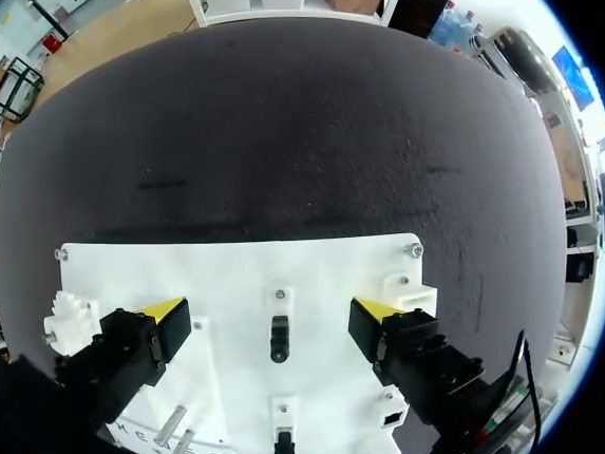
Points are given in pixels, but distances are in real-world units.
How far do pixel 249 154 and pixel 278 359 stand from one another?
117 mm

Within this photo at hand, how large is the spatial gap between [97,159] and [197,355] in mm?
177

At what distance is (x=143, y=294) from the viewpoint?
11.4 centimetres

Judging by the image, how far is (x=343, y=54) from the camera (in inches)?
5.89

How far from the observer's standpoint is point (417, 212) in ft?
0.466

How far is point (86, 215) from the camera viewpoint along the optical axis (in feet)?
0.391

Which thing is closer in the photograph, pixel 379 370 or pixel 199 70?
pixel 379 370

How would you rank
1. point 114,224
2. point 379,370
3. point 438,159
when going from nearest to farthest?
point 379,370 < point 114,224 < point 438,159

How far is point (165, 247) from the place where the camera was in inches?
4.67

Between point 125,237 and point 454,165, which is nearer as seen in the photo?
point 125,237

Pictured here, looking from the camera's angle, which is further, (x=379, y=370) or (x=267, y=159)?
(x=267, y=159)

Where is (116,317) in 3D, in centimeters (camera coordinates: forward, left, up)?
(5.6, 6.7, -3.4)

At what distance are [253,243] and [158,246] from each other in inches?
2.43

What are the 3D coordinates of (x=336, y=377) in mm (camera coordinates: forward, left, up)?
(121, -25, -98)

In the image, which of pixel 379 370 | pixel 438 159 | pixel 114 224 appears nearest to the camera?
pixel 379 370

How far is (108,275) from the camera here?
0.112 metres

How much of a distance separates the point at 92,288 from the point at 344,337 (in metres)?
0.187

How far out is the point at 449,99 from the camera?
15.6 centimetres

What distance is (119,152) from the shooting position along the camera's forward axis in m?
0.126

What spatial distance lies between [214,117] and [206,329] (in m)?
0.141

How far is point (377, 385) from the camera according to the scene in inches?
4.82

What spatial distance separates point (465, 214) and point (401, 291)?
8.9cm

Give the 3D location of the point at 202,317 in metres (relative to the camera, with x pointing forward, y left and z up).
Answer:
(0.116, 0.059, -0.055)
